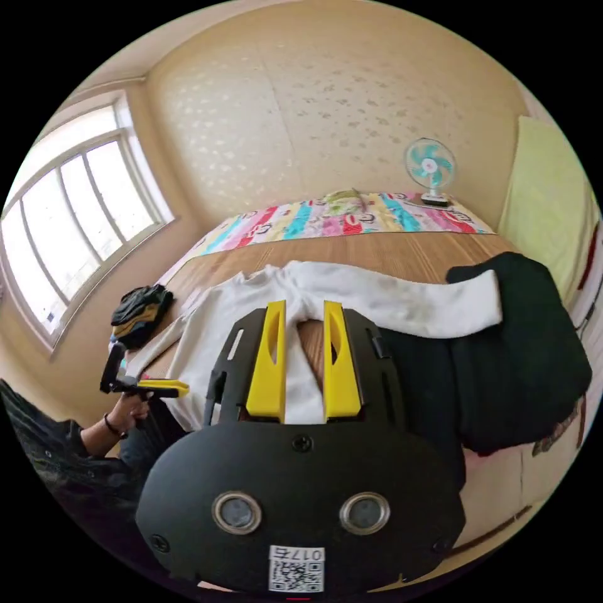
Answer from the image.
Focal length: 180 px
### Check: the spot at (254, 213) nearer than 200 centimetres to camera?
Yes

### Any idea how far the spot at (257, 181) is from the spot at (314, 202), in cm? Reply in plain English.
A straight line from the spot at (257, 181) to the spot at (314, 202) would be 56.9 centimetres long.

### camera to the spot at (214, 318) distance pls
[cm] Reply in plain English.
The spot at (214, 318) sits 54.0 centimetres from the camera.

